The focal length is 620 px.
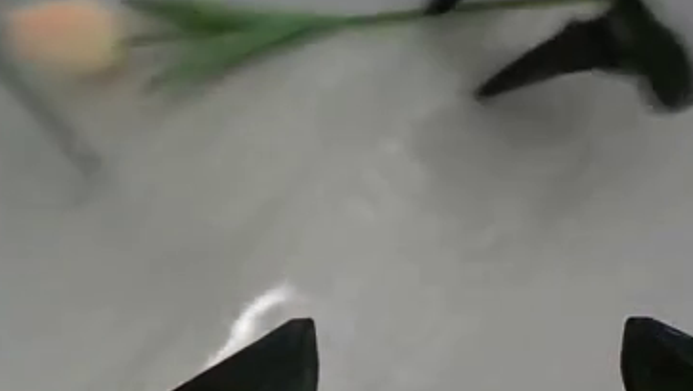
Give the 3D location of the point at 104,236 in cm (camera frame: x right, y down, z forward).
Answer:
(-11.0, 2.0, 29.7)

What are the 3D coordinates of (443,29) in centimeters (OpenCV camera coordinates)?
(5.6, -9.4, 35.8)

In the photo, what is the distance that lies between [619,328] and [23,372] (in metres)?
0.277

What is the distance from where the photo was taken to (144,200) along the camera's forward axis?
12.00 inches

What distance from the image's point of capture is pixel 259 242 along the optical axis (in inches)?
11.89

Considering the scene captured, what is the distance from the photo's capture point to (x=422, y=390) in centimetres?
28.1

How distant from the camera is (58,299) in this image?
11.17 inches

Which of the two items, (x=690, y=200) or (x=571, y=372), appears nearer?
(x=571, y=372)

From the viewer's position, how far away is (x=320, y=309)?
0.292 metres

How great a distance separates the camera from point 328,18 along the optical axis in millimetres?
353

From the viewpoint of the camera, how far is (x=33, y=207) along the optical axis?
29.9cm

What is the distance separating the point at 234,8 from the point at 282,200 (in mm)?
113

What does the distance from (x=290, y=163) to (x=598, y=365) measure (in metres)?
0.184

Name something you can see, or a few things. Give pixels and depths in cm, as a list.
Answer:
- tulip (64,33): 33.4 cm

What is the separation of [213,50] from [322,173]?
0.286 feet

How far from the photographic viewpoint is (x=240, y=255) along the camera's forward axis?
0.299 meters

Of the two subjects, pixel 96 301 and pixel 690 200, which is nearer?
pixel 96 301
